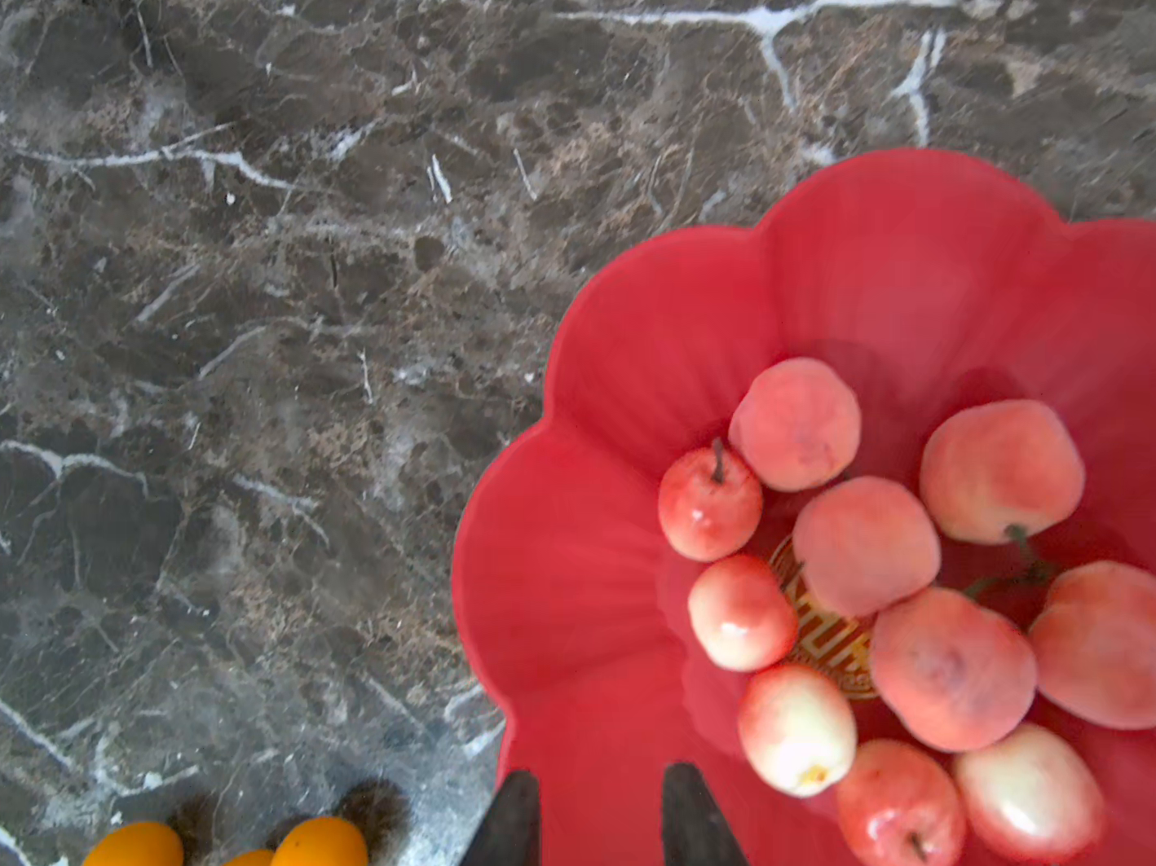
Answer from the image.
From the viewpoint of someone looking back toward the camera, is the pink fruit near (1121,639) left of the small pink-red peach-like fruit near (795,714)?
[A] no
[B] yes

[B]

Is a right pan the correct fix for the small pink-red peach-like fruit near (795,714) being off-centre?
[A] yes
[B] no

[A]

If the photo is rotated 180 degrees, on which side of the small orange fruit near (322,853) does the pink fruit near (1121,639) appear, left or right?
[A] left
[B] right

[A]

